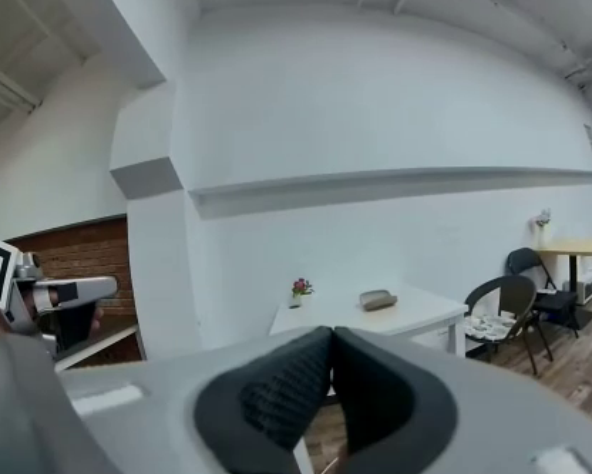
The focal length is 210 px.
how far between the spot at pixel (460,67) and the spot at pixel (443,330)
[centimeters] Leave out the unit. 206.1
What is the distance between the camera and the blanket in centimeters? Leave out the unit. no blanket visible
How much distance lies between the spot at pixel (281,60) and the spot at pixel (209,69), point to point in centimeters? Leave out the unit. 49.7
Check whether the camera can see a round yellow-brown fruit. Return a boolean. false
